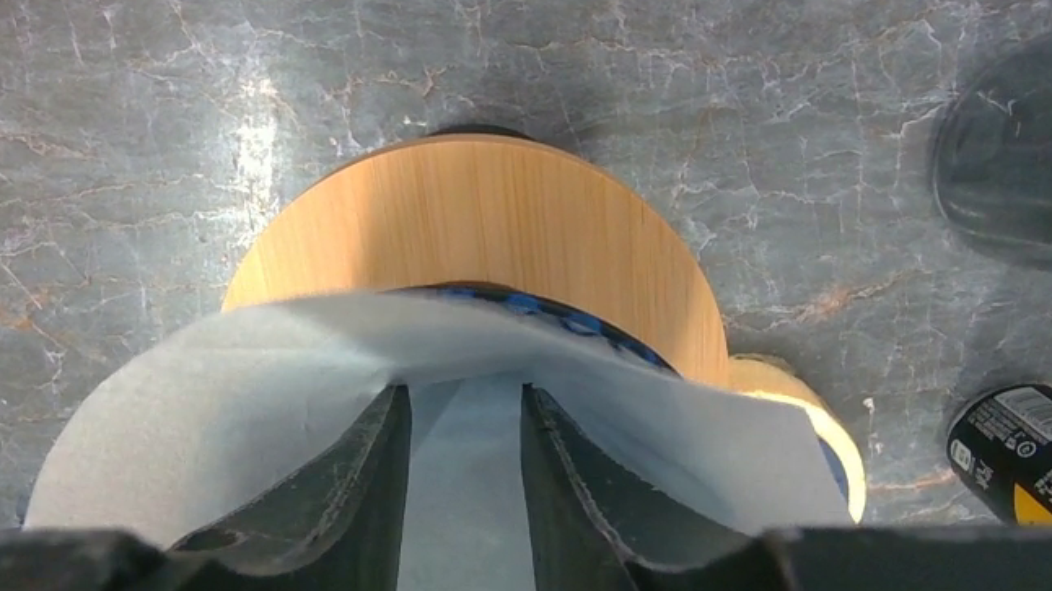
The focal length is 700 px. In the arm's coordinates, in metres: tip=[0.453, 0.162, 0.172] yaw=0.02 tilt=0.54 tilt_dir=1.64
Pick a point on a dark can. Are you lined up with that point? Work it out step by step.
Dark can: pixel (1047, 463)
Going straight down, the gripper lands at: (477, 235)
Offset right in the image: about 0.220 m
Offset up in the image: about -0.077 m
Image right, in the arm's axes = (cos(yaw), sin(yaw)) = (cos(0.02), sin(0.02)) = (1.000, 0.020)
Image up, in the arm's axes = (-sin(yaw), cos(yaw)) = (-0.020, 1.000)
Move = offset right * image right + offset up * image up = 0.220 * (1.000, 0.020) + (-0.077) * (-0.020, 1.000) = (0.222, -0.073) m
New position = tip + move = (0.453, 0.162) + (0.222, -0.073) = (0.675, 0.089) m
Length of the move = sqrt(0.222^2 + (-0.073)^2) = 0.234 m
Lined up (within 0.02 m)? 0.234 >= 0.02, so no
